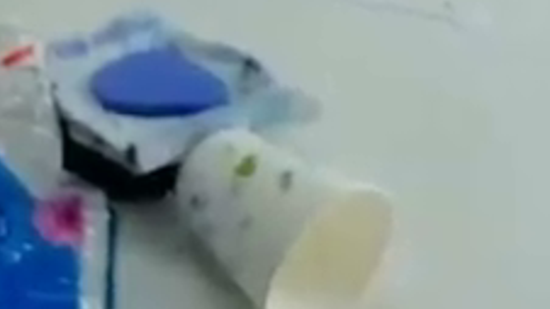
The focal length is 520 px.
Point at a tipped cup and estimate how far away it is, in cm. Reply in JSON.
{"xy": [293, 237], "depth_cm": 17.8}
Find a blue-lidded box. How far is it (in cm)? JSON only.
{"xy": [156, 103], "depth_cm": 28.8}
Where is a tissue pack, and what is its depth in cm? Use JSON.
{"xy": [15, 300], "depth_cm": 21.6}
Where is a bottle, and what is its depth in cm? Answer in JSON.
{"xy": [15, 103], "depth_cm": 26.7}
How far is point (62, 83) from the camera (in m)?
0.335
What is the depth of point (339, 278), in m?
0.211
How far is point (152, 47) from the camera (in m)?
0.379
